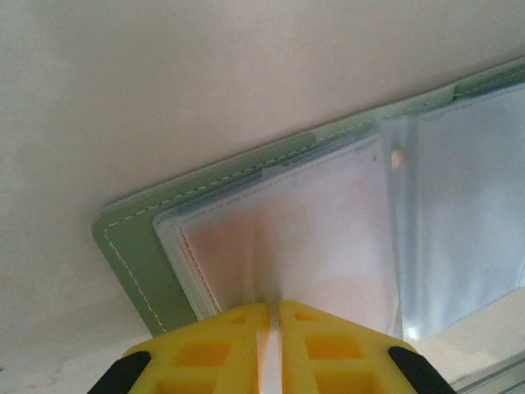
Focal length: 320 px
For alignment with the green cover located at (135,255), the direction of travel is left.
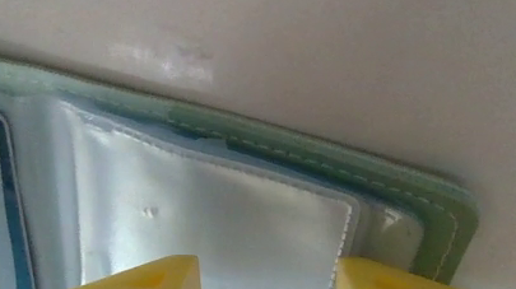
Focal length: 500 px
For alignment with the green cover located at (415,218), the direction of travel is right.
